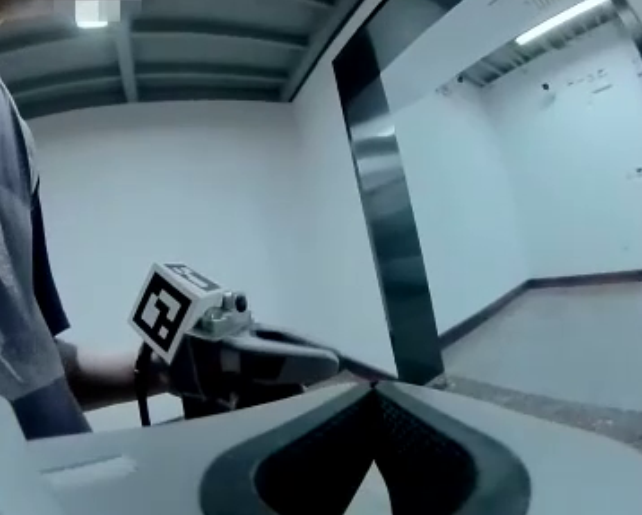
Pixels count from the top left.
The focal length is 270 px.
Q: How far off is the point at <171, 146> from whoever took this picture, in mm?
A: 2163 mm
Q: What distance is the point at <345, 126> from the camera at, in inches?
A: 76.7 in
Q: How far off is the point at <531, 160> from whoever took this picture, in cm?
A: 301.3 cm
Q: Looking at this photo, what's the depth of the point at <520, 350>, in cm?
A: 184.3 cm
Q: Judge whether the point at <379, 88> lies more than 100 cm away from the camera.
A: yes
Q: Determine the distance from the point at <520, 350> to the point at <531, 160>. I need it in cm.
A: 283.9 cm
